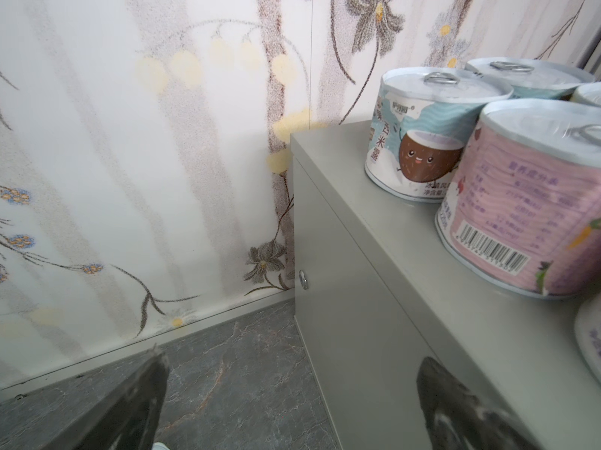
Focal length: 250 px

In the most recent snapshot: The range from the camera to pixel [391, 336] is 16 centimetres.
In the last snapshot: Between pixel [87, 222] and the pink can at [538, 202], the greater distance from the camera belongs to pixel [87, 222].
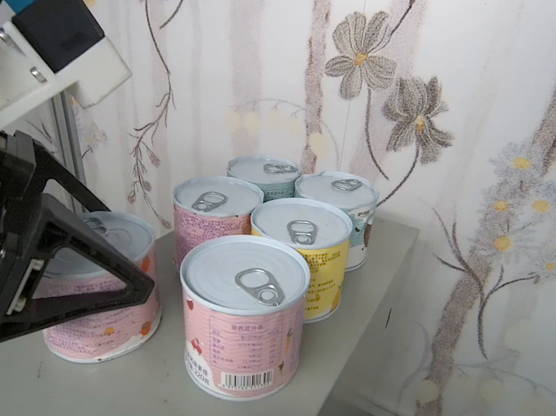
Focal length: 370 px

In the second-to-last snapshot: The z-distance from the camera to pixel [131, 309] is 43 centimetres.
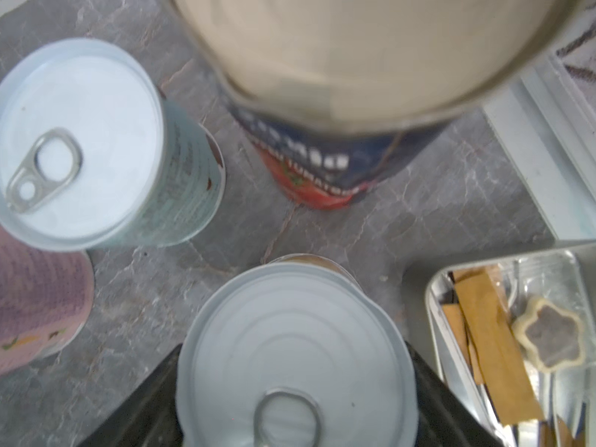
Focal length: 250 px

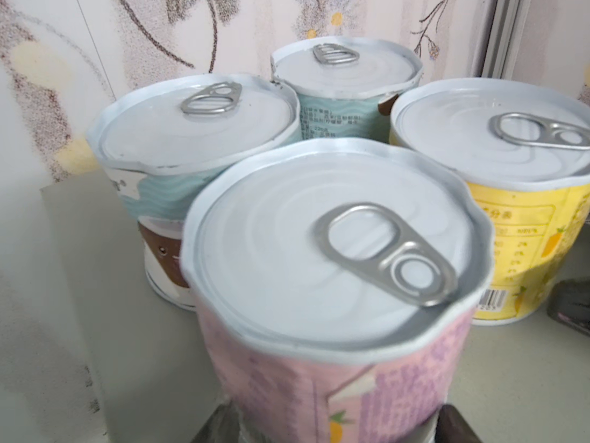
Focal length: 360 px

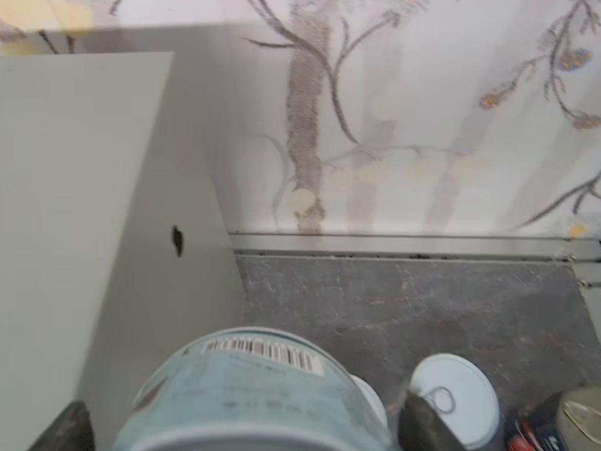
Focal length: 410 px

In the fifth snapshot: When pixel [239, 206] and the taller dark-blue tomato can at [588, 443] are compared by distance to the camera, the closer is the taller dark-blue tomato can at [588, 443].
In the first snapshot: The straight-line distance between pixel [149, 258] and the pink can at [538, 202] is 45 centimetres.
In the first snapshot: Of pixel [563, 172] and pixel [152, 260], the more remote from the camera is pixel [152, 260].
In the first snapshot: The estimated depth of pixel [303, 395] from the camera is 40 centimetres.
